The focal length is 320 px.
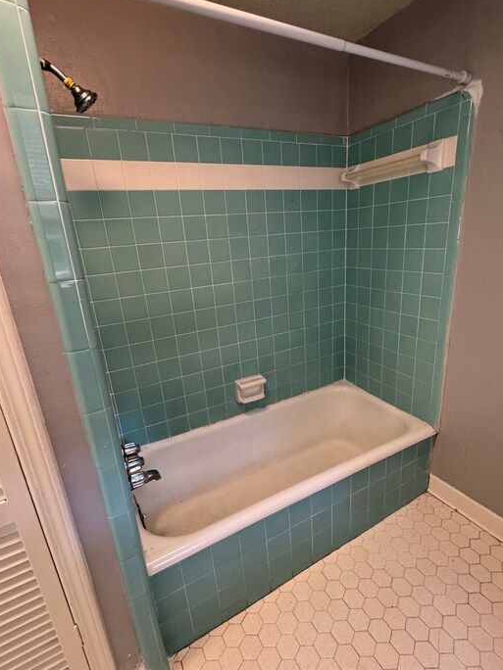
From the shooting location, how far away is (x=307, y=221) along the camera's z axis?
1.81 m

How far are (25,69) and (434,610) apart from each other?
1.94 m

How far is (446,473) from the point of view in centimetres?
162

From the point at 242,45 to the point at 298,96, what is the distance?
0.34m

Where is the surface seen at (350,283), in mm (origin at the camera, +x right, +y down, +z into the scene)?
(613, -314, 1988)

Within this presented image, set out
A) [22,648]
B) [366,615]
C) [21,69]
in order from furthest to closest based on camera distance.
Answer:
1. [366,615]
2. [22,648]
3. [21,69]

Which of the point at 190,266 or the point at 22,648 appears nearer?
the point at 22,648

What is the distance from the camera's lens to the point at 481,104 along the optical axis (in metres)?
1.22

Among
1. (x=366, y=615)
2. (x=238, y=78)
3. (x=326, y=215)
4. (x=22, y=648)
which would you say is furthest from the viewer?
(x=326, y=215)

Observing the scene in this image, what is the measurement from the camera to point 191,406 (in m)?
1.74

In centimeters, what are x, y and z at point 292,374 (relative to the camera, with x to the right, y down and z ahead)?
(26, 25, 200)

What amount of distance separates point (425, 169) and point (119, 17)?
54.4 inches

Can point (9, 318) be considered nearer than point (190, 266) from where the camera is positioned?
Yes

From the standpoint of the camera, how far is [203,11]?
791mm

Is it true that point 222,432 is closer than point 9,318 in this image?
No

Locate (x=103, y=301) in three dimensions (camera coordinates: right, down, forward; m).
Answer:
(-0.65, -0.15, 1.46)

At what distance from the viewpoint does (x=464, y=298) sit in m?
1.40

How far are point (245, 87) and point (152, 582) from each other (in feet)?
6.66

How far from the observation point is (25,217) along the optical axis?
0.64 m

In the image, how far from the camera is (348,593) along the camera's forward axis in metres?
1.27

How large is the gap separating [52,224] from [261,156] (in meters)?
1.27

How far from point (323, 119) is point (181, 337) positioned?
4.49ft

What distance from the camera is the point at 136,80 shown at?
1359 millimetres
